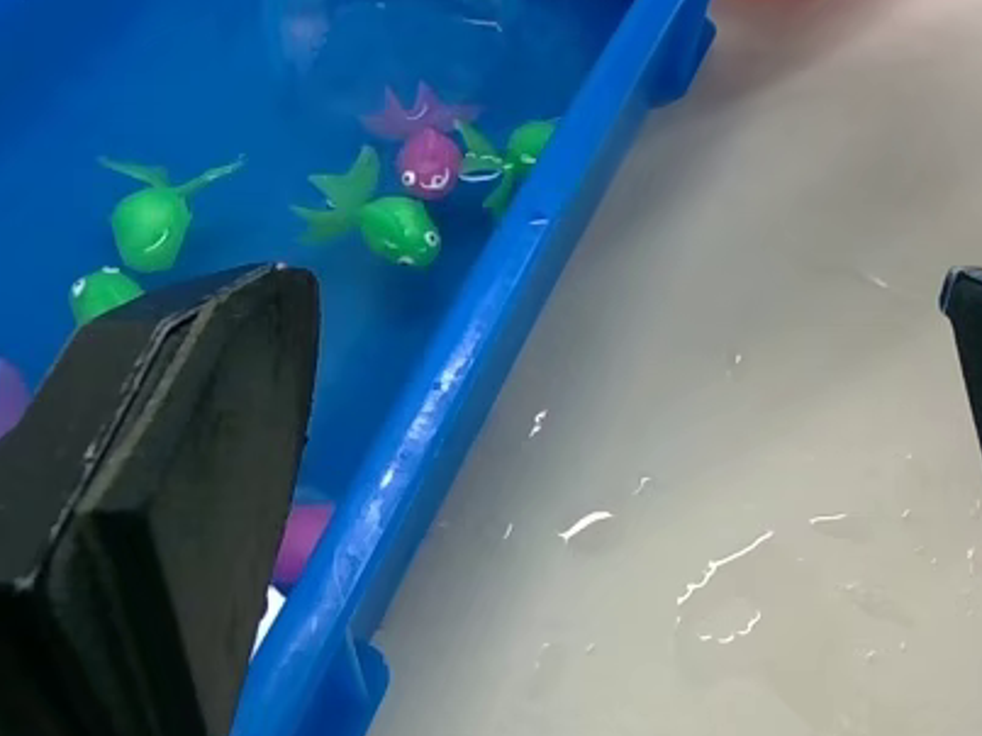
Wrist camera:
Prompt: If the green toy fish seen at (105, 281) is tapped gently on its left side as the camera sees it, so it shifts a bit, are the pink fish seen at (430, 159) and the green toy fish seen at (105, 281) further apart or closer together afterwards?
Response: closer together

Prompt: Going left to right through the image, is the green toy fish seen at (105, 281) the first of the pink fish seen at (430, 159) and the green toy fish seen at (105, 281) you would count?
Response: yes

